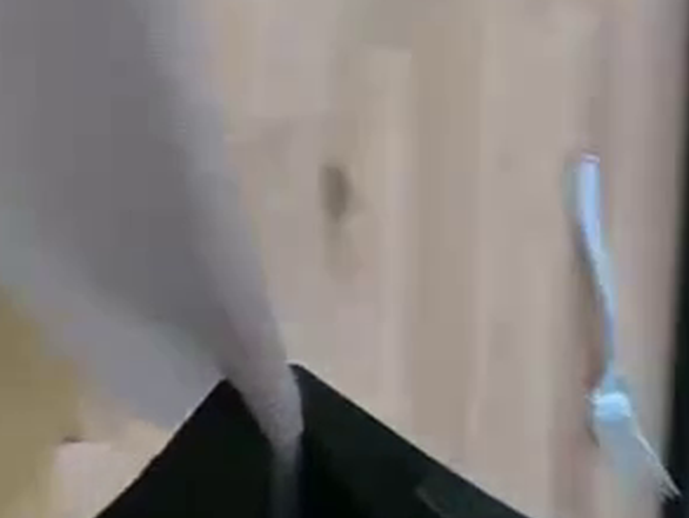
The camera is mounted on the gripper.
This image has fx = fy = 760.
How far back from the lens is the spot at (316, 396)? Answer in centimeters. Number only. 9.5
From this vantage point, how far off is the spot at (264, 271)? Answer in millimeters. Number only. 359
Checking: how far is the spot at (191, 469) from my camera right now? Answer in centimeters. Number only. 7.0
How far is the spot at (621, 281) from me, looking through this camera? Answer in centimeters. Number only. 47.0
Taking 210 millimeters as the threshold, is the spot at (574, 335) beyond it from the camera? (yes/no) Yes.
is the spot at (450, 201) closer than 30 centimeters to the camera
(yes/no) No.
